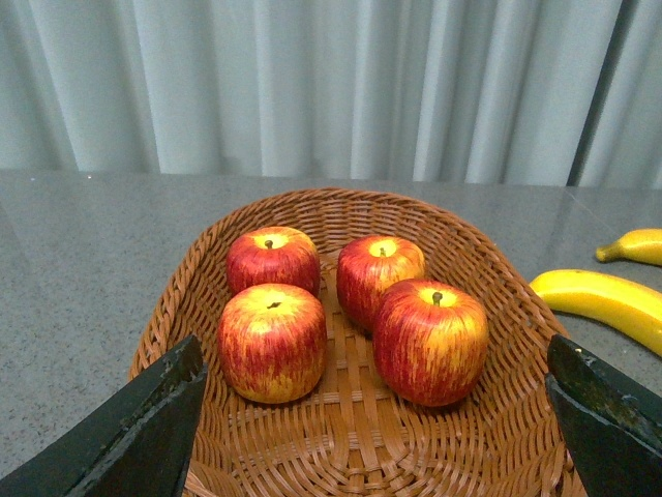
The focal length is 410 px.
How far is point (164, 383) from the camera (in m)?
0.08
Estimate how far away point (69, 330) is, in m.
0.33
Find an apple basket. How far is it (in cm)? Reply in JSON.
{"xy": [350, 439], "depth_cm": 23.7}
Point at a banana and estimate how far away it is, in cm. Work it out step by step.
Position in the image: (624, 304)
Edges: (596, 319), (614, 277)
Size in pixels = √((614 - 596)² + (319 - 277)²) = 46 px
Actual size ≈ 3.8 cm
Depth = focal length × actual size / size in pixels = 410 × 3.8 / 46 = 33.9 cm
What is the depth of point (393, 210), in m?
0.41
